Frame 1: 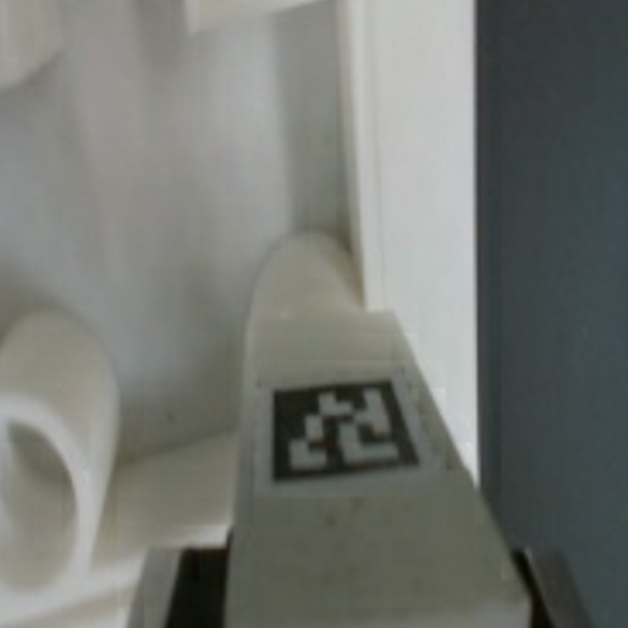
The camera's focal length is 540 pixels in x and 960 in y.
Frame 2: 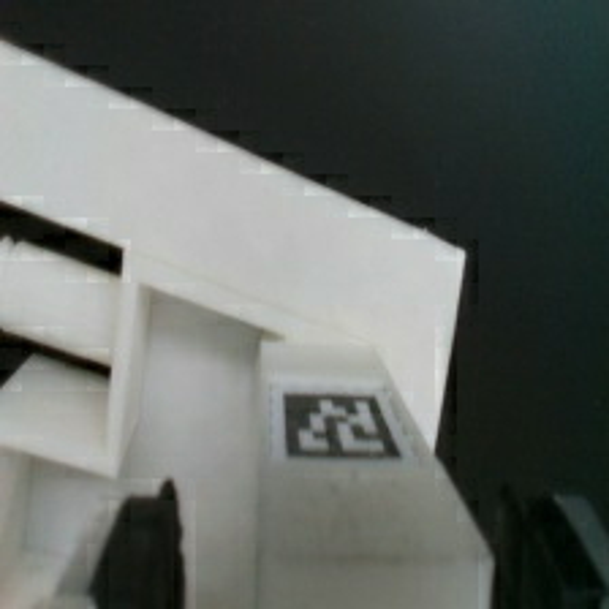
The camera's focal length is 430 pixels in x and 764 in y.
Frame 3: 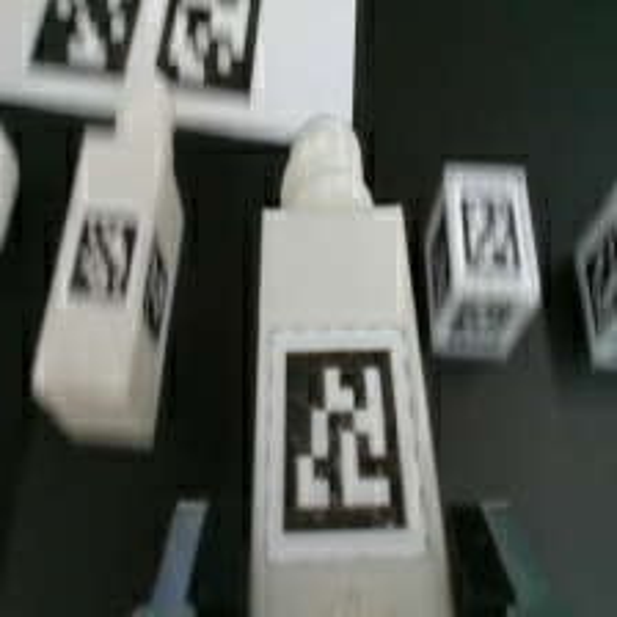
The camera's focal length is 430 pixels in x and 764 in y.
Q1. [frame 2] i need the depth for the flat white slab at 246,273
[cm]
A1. approximately 11 centimeters

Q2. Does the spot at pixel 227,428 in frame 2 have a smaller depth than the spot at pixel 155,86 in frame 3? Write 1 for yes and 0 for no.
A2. 1

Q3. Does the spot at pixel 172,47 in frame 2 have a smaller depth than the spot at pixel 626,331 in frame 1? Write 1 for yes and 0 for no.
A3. 1

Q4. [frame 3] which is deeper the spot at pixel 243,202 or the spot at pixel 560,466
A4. the spot at pixel 243,202

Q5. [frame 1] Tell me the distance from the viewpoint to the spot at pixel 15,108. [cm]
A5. approximately 13 centimeters

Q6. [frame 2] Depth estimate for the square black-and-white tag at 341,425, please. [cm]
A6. approximately 8 centimeters

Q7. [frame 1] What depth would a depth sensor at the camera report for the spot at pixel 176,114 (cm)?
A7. approximately 13 centimeters

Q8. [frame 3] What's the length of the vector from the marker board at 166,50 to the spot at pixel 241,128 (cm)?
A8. approximately 5 centimeters

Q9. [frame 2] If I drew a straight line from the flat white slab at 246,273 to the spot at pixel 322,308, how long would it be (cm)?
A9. approximately 2 centimeters

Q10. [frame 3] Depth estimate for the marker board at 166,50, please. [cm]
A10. approximately 22 centimeters

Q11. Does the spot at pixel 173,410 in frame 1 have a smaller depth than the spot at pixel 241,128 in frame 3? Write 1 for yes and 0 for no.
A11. 1

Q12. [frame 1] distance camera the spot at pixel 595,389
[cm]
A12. approximately 17 centimeters

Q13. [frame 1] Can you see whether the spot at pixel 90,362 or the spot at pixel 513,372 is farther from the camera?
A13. the spot at pixel 513,372

